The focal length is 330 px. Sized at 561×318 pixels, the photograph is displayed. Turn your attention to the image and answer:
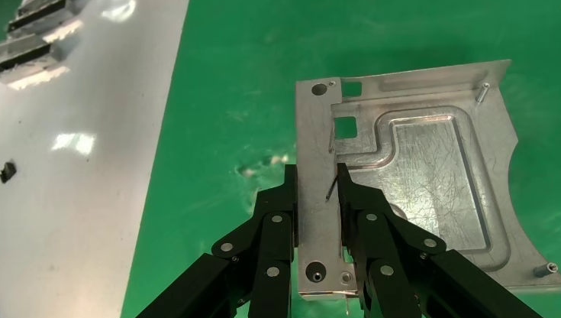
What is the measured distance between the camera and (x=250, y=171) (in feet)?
0.784

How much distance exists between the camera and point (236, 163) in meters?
0.245

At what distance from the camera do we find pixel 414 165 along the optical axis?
0.179 m

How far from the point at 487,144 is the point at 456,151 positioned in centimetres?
1.7

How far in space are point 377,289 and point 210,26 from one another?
0.906 feet

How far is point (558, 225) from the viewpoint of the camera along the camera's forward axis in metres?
0.175

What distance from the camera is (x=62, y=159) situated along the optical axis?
43.8 cm

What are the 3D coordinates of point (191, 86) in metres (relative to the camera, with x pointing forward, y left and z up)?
(0.282, 0.074, 0.060)

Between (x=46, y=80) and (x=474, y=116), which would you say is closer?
(x=474, y=116)

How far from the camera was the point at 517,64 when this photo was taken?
0.210 meters

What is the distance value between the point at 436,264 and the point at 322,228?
5.7cm

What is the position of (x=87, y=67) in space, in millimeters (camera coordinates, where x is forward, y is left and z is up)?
(490, 278, 131)

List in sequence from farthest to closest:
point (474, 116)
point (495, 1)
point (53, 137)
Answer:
point (53, 137) → point (495, 1) → point (474, 116)

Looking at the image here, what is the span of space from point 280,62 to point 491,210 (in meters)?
0.179

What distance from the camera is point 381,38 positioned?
0.803ft

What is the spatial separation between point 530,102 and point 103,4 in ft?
1.908

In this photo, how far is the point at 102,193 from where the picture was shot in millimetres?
395

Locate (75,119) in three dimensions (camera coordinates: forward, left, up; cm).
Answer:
(45.8, 27.7, 5.3)

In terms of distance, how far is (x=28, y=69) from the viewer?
518 millimetres

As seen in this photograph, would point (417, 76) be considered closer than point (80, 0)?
Yes

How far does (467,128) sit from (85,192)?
0.410 meters

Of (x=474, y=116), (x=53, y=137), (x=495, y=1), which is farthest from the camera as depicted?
(x=53, y=137)

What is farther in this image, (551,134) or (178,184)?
(178,184)
